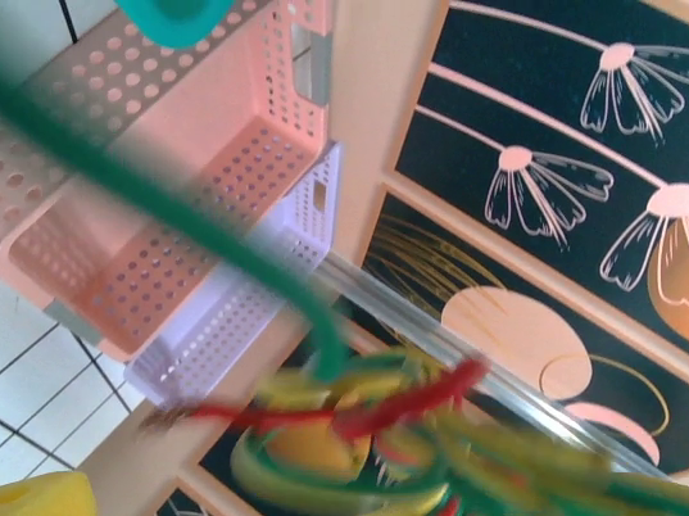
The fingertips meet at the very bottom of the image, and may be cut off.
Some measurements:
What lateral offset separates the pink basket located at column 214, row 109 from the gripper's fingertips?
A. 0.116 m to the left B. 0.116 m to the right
A. 0.116 m to the left
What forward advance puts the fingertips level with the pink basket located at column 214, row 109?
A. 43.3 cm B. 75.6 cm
A. 43.3 cm
